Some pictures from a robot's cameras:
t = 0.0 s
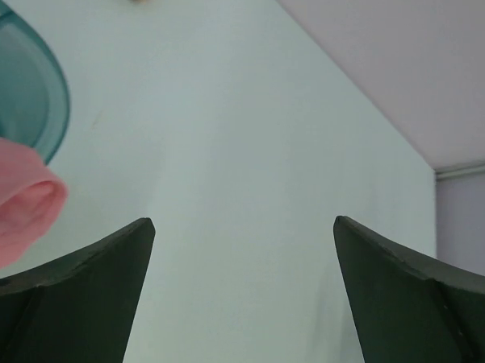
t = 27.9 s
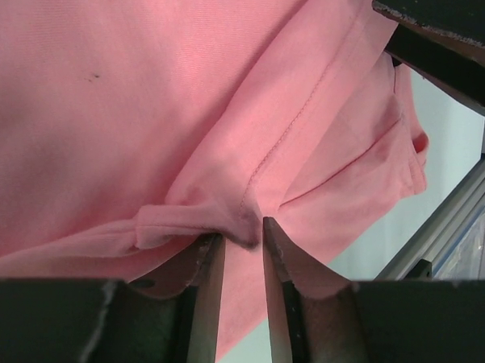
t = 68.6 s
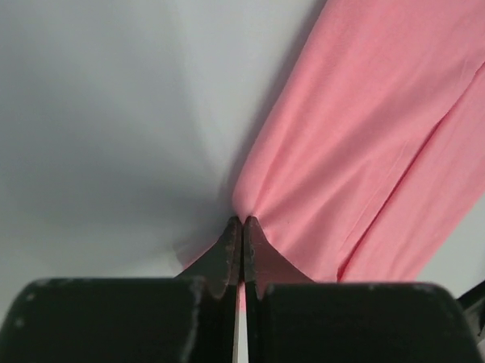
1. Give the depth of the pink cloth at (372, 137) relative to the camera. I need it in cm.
Its depth is about 16.6 cm.
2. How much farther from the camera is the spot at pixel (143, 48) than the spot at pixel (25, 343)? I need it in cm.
About 7.3 cm.
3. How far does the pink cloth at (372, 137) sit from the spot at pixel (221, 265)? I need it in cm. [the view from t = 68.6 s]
Estimated: 11.8 cm.
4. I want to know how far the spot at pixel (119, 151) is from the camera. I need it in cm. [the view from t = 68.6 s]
I'd estimate 11.4 cm.
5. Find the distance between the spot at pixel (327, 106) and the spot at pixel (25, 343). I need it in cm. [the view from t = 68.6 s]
Around 13.9 cm, point to point.
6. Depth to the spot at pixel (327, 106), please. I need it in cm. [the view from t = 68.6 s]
Somewhere near 14.5 cm.
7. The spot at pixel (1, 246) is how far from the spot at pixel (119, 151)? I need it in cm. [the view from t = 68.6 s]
5.2 cm or so.
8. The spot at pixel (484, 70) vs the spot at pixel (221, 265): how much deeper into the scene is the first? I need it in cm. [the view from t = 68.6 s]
The spot at pixel (484, 70) is farther by 10.1 cm.
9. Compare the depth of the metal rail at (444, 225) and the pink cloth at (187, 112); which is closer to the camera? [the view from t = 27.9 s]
Closer: the pink cloth
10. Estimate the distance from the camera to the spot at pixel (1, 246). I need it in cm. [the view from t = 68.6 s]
The depth is 10.8 cm.
